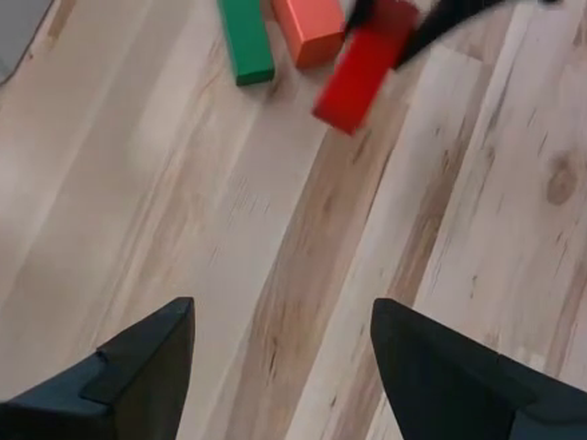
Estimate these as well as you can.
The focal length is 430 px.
Aiming the tool tip at the red block at (372, 55) without moving forward requires 4.4 centimeters to the right and 6.9 centimeters up.
Only counting the approach direction, the green block at (244, 27) is forward of the fingertip plane by 19.4 centimeters.
In the camera picture, the jaws need to travel toward the green block at (244, 27) by going up.
Relative to the end effector, the green block at (244, 27) falls on the left.
Lining up the fingers on the red-orange block at (321, 39) means moving them 3.0 centimeters to the right and 8.2 centimeters up.
Looking down the gripper's axis, the fingertips are behind the red block at (372, 55) by 11.5 centimeters.
